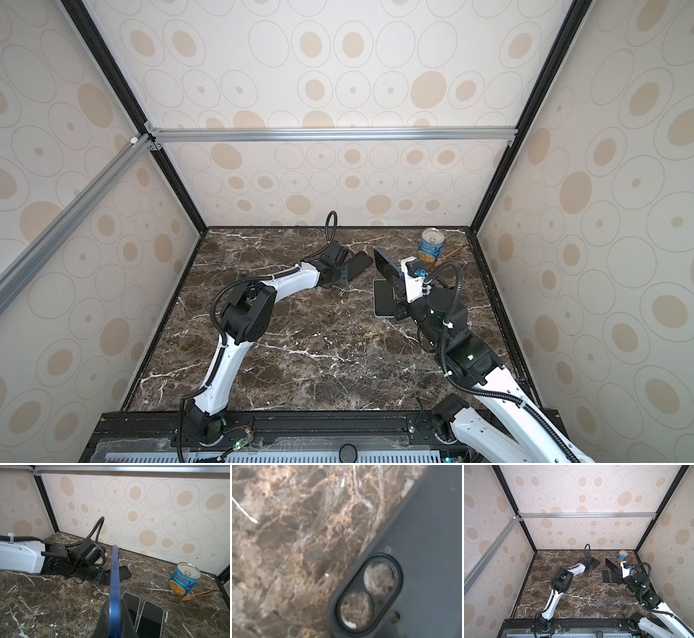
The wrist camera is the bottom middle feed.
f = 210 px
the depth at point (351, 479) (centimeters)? 10.9cm.
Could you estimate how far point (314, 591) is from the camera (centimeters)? 10.5cm.
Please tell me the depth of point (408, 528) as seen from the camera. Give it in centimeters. 10.7cm.
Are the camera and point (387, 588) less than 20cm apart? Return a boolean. True
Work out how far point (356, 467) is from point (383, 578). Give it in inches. 2.2in.
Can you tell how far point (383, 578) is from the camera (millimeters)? 106mm.
